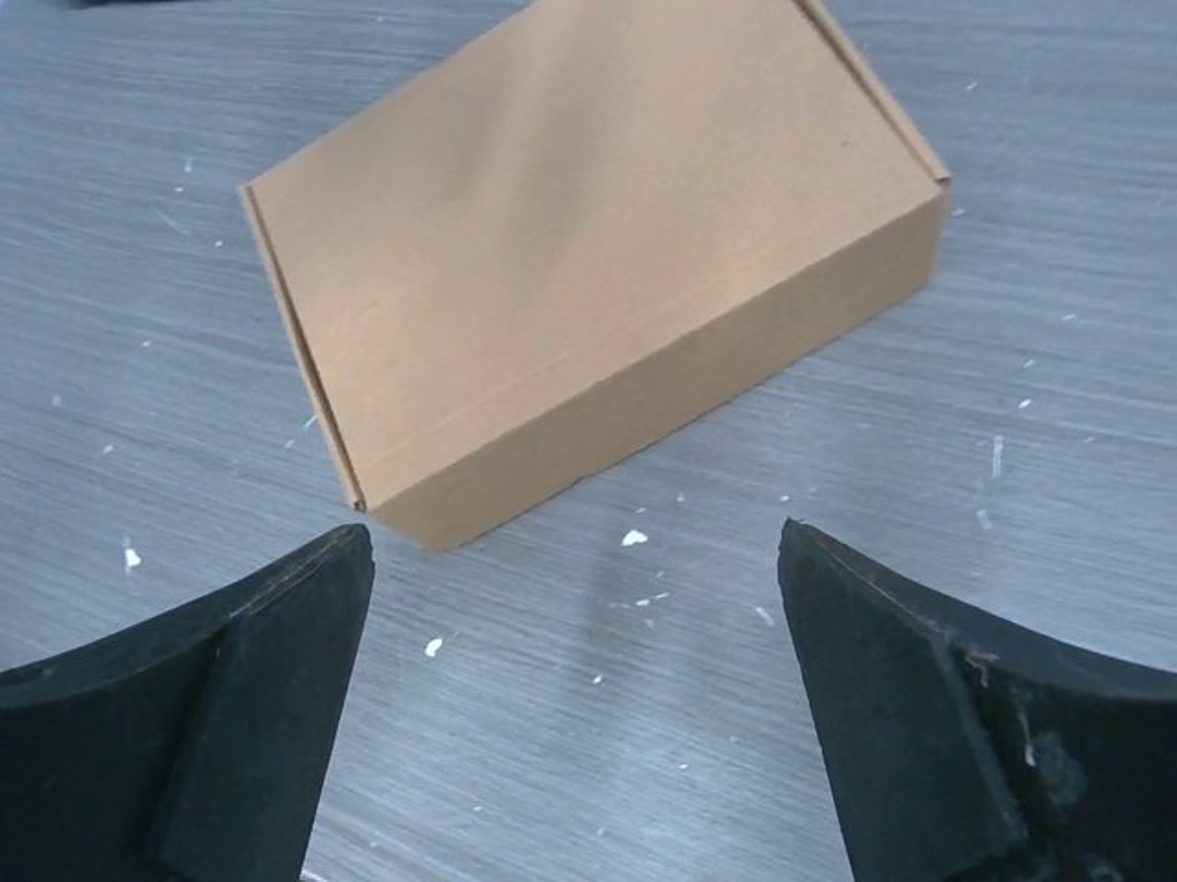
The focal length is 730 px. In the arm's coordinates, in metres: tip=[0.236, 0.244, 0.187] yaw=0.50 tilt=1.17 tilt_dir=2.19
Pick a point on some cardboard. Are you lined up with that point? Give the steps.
Cardboard: at (611, 215)
Going straight down, the gripper lands at: (681, 597)
Offset right in the image ≈ -0.013 m
Offset up in the image ≈ 0.146 m
Image right, in the arm's axes = (cos(yaw), sin(yaw)) = (cos(0.50), sin(0.50)) = (0.878, 0.479)
Image up, in the arm's axes = (-sin(yaw), cos(yaw)) = (-0.479, 0.878)
Move = offset right × image right + offset up × image up = -0.013 × (0.878, 0.479) + 0.146 × (-0.479, 0.878) = (-0.081, 0.122) m
Goal = tip + move = (0.236, 0.244) + (-0.081, 0.122) = (0.155, 0.366) m
Length of the move = √((-0.081)² + 0.122²) = 0.146 m
Lined up (within 0.02 m)? 0.146 ≥ 0.02, so no
